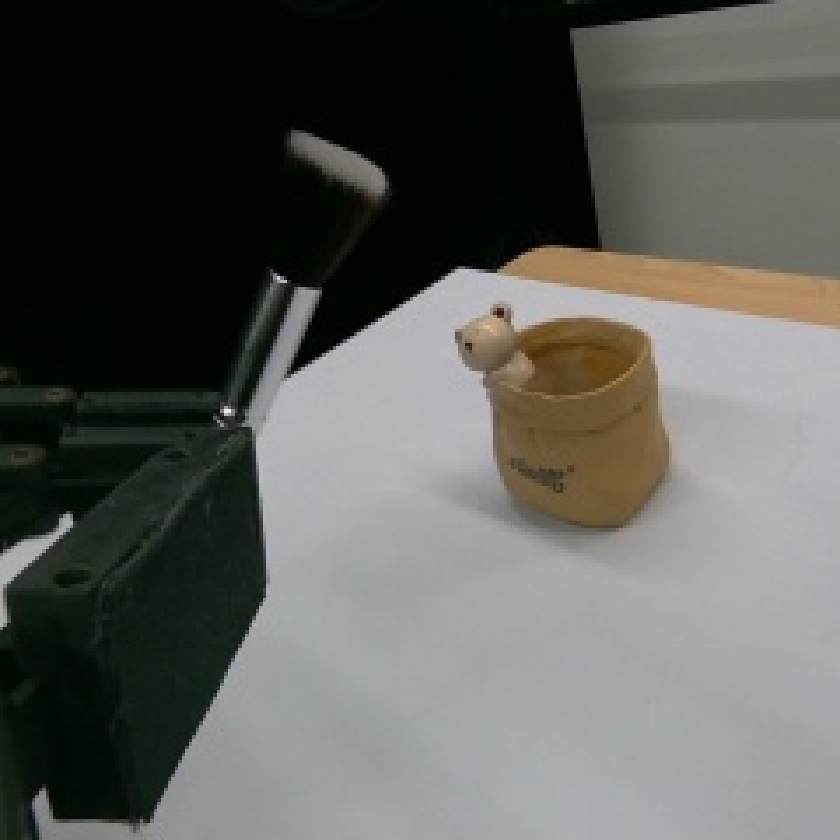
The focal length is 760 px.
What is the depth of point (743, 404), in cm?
41.2
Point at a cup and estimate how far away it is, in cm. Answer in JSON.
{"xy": [582, 428], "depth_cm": 32.5}
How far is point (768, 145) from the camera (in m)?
1.453
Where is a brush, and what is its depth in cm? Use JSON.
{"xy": [320, 211], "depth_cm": 17.1}
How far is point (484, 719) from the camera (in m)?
0.289
